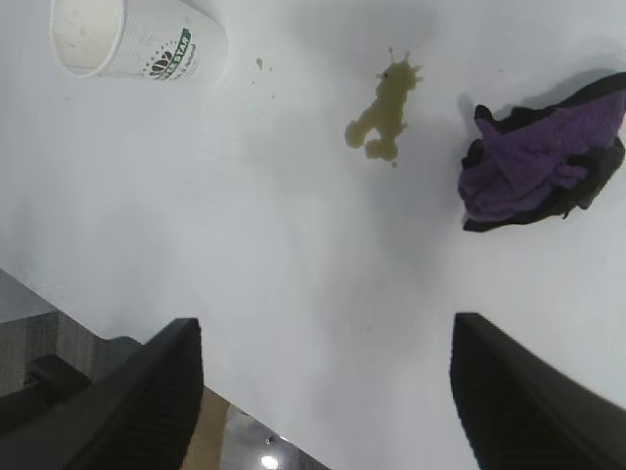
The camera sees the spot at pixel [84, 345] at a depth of 73.3 inches.
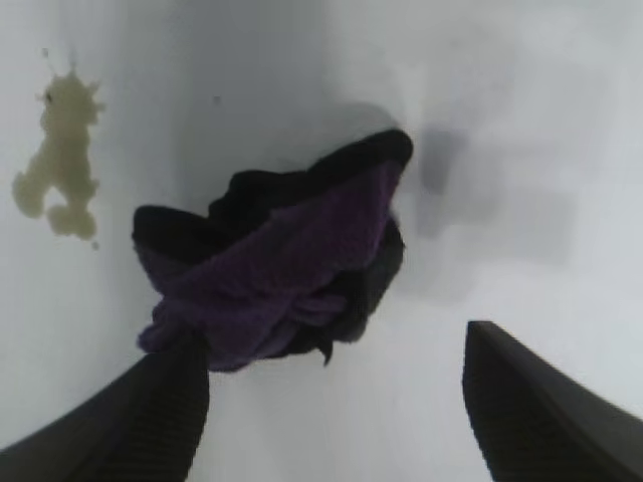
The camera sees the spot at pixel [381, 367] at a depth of 7.7 inches.
